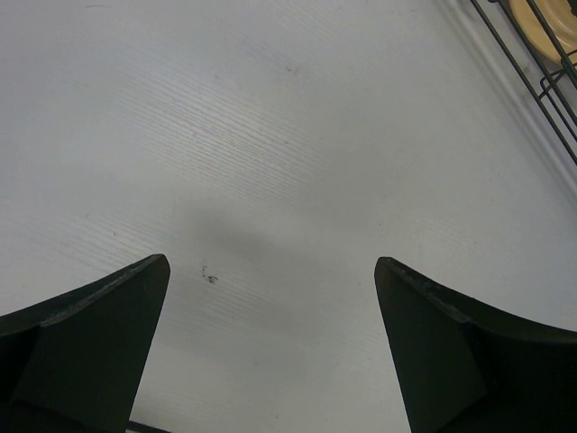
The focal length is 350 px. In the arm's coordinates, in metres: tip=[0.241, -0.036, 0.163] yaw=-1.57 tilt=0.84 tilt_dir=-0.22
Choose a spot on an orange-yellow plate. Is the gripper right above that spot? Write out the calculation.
Orange-yellow plate: pixel (533, 27)
Spot straight below the gripper: (236, 230)
Offset right in the picture ≈ 0.257 m
Offset up in the picture ≈ 0.178 m
Picture right, in the arm's axes = (cos(yaw), sin(yaw)) = (cos(-1.57), sin(-1.57)) = (0.001, -1.000)
Picture up, in the arm's axes = (-sin(yaw), cos(yaw)) = (1.000, 0.001)
Move = offset right · picture right + offset up · picture up = 0.257 · (0.001, -1.000) + 0.178 · (1.000, 0.001) = (0.178, -0.257) m
New position = tip + move = (0.241, -0.036) + (0.178, -0.257) = (0.419, -0.293) m
Distance to move = √(0.178² + (-0.257)²) = 0.313 m
Lined up (within 0.02 m)? 0.313 ≥ 0.02, so no
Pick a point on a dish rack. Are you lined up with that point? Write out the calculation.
Dish rack: pixel (532, 72)
Spot straight below the gripper: (236, 230)
Offset right in the picture ≈ 0.275 m
Offset up in the picture ≈ 0.146 m
Picture right, in the arm's axes = (cos(yaw), sin(yaw)) = (cos(-1.57), sin(-1.57)) = (0.001, -1.000)
Picture up, in the arm's axes = (-sin(yaw), cos(yaw)) = (1.000, 0.001)
Move = offset right · picture right + offset up · picture up = 0.275 · (0.001, -1.000) + 0.146 · (1.000, 0.001) = (0.146, -0.275) m
New position = tip + move = (0.241, -0.036) + (0.146, -0.275) = (0.387, -0.311) m
Distance to move = √(0.146² + (-0.275)²) = 0.311 m
Lined up (within 0.02 m)? 0.311 ≥ 0.02, so no
